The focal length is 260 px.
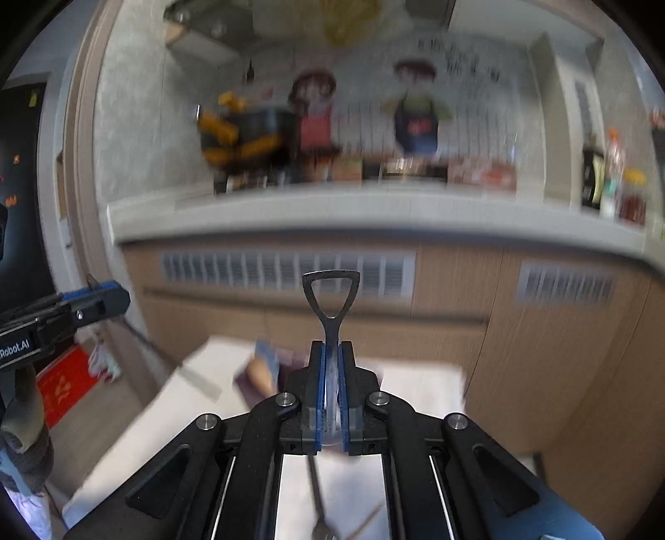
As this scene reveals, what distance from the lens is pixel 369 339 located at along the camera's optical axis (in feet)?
1.529

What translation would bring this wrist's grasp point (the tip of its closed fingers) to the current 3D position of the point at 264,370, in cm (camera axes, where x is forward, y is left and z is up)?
(21.1, 9.6, -9.0)

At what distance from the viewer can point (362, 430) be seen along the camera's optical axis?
70mm

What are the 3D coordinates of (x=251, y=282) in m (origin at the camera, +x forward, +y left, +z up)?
(0.484, 0.156, -0.001)

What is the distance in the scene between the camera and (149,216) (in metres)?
0.461

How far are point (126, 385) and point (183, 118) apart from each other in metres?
1.039

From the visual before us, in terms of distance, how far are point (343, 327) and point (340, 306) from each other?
0.150 ft

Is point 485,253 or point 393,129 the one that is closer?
point 485,253

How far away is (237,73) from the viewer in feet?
2.574

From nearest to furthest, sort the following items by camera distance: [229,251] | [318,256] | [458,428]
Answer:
1. [458,428]
2. [318,256]
3. [229,251]

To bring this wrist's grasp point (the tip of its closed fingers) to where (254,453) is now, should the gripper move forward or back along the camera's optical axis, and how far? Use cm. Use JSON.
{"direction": "back", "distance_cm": 7.3}

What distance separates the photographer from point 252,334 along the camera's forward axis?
54.1 centimetres

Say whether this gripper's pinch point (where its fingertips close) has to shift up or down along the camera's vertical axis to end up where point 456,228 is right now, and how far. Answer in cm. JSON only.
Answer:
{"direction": "up", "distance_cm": 11.3}

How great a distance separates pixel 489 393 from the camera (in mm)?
447

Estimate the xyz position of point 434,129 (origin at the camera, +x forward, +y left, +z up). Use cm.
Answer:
(73.2, -36.6, 53.5)

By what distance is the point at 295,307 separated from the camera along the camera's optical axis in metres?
0.489

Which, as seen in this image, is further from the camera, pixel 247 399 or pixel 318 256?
pixel 318 256

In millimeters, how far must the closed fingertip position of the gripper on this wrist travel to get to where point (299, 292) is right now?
341

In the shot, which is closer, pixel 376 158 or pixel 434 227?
pixel 434 227

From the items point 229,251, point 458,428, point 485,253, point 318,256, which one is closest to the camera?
point 458,428

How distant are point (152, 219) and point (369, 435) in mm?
600

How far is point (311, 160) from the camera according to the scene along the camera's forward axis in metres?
0.888

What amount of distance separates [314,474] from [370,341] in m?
0.264

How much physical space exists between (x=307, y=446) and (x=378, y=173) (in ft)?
1.921

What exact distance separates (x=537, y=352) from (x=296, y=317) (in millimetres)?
506

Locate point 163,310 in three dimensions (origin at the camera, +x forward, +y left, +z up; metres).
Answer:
(0.607, 0.470, -0.081)

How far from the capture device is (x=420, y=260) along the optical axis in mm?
386
